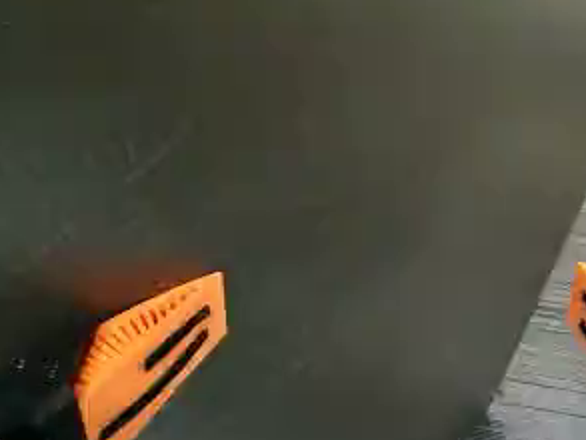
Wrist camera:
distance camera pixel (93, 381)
133 mm
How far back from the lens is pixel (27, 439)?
120 mm
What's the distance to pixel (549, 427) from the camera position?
979 mm
